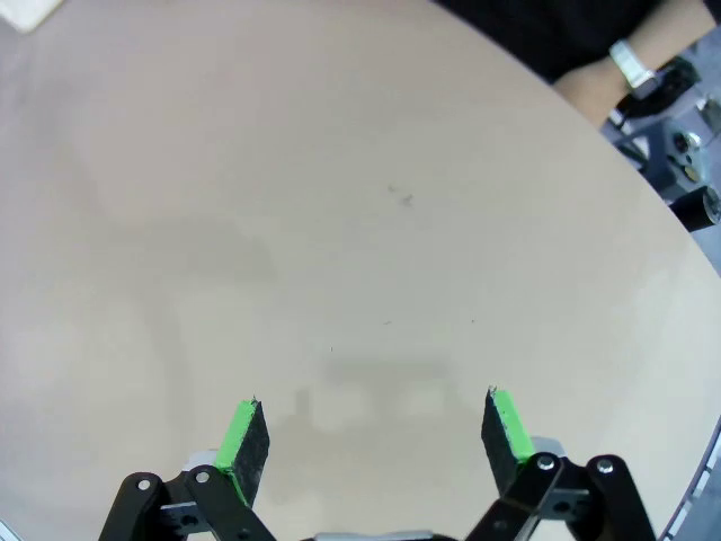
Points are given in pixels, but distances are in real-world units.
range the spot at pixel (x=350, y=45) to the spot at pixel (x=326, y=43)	0.8 inches
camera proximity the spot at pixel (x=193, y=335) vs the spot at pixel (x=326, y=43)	the spot at pixel (x=193, y=335)
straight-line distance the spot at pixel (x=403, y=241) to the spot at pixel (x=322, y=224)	2.2 inches
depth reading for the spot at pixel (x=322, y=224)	10.7 inches
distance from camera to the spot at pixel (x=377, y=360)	10.3 inches
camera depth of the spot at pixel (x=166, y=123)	10.5 inches
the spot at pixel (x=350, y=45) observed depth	11.7 inches
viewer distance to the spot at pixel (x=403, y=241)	10.9 inches
